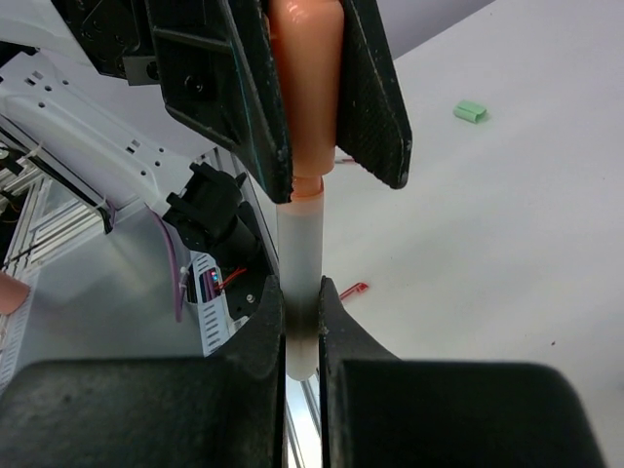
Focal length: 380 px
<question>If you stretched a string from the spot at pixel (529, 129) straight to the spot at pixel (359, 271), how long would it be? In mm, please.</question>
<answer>282 millimeters</answer>
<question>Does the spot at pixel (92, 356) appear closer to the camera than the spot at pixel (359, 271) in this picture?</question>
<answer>no</answer>
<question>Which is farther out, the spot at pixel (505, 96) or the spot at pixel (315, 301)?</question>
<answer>the spot at pixel (505, 96)</answer>
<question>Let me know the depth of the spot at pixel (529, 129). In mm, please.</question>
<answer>476 millimeters</answer>
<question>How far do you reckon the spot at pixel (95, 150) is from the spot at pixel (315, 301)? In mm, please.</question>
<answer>364 millimeters</answer>
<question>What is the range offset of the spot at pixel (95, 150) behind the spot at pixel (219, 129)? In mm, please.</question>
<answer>281 millimeters</answer>
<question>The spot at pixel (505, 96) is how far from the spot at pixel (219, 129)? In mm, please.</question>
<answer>537 millimeters</answer>
